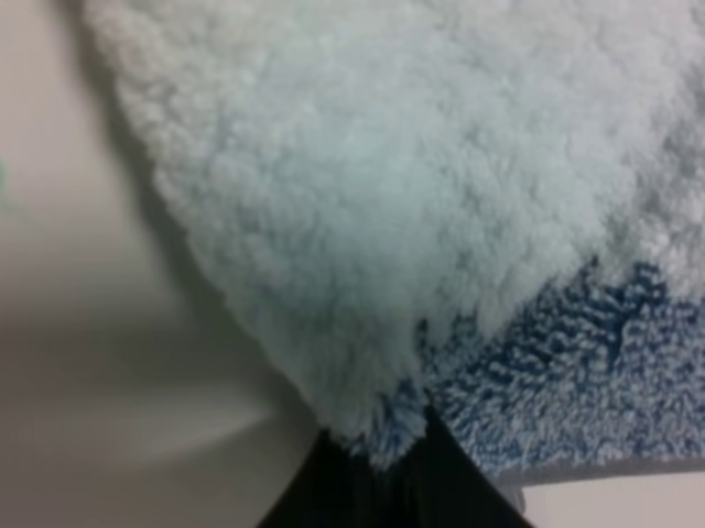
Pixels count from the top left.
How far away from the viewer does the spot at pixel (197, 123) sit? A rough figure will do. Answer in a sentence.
The spot at pixel (197, 123) sits about 8 cm away.
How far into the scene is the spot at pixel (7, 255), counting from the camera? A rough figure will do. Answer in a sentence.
The depth is 9 cm.
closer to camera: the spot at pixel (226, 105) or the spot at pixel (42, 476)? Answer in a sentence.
It looks like the spot at pixel (226, 105) is nearer.
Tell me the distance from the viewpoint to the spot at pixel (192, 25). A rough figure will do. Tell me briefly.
Estimated at 7 cm.
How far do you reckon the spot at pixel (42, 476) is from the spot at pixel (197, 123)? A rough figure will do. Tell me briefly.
Close to 6 cm.
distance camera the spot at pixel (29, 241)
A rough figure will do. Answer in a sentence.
The camera is 9 cm from the spot at pixel (29, 241).
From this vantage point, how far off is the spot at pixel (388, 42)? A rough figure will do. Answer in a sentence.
The spot at pixel (388, 42) sits about 8 cm away.
